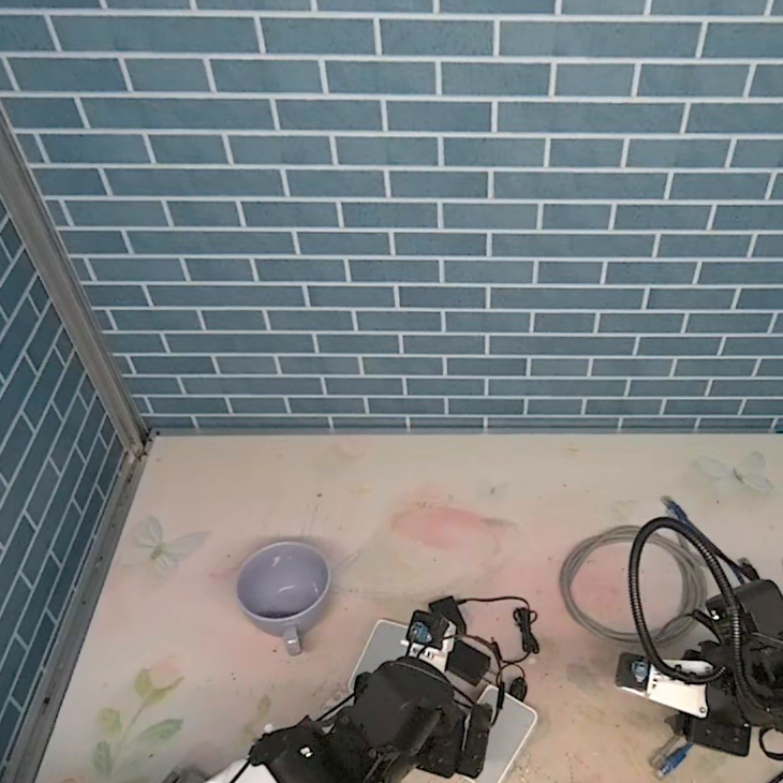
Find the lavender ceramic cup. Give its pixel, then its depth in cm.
(281, 585), 102.8 cm
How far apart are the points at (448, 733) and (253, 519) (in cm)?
53.5
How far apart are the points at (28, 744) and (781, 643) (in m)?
0.884
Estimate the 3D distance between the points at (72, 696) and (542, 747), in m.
0.570
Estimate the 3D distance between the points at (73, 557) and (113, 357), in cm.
29.7
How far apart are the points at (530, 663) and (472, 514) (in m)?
0.254
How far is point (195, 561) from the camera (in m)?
1.087
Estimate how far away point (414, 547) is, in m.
1.103
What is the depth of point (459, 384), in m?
1.208
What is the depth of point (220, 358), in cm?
117.3
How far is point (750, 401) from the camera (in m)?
1.242
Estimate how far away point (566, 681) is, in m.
0.973
